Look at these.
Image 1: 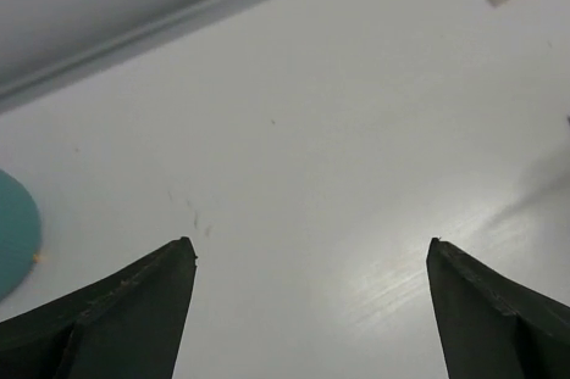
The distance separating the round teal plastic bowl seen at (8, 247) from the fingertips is 39.0 centimeters.
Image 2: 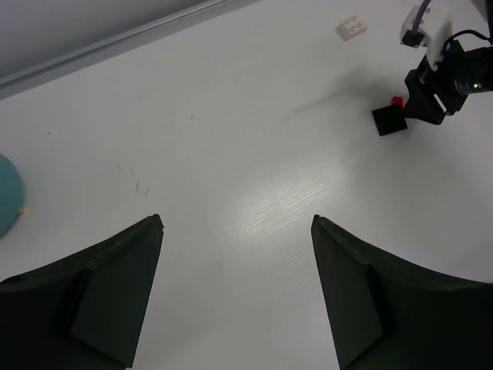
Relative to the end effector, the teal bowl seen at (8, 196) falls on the left.
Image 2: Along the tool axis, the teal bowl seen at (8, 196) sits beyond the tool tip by 15.4 centimeters.
